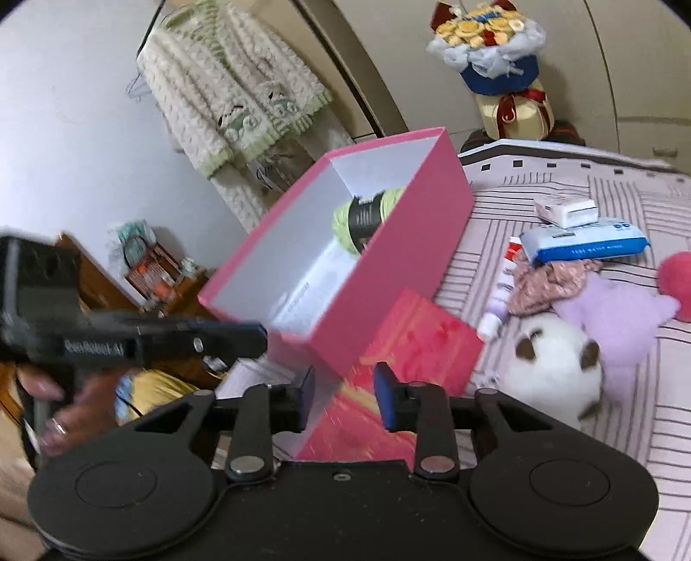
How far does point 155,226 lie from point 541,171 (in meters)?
1.54

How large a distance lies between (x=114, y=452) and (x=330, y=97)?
1.23 metres

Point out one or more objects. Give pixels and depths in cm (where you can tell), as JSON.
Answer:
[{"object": "lilac plush", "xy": [622, 319]}, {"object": "red patterned lid", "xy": [414, 345], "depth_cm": 24.9}, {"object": "small tube", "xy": [496, 302], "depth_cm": 26.2}, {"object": "desk", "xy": [626, 194]}, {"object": "crumpled pinkish scrunchie", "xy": [549, 281], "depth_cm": 22.2}, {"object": "pink pompom", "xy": [678, 276]}]

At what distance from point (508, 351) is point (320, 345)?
159mm

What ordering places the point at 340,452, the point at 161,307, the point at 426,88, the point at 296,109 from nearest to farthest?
the point at 340,452 → the point at 426,88 → the point at 296,109 → the point at 161,307

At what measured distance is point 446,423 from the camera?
7.2cm

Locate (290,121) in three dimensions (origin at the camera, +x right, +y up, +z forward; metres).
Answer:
(-0.181, 0.630, 1.004)

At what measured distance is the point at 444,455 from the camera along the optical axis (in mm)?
58

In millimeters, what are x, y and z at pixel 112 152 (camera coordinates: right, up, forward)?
(-1066, 686, 1095)

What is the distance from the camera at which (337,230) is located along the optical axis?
382 millimetres

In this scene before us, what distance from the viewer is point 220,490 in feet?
0.16

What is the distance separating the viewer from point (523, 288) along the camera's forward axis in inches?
9.53

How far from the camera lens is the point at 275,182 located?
1576mm

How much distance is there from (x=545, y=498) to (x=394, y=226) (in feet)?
0.77

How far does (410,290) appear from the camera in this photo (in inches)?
10.97

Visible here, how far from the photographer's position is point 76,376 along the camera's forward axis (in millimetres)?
156

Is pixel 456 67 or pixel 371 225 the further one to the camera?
pixel 456 67

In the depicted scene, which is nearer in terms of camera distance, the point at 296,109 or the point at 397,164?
the point at 397,164
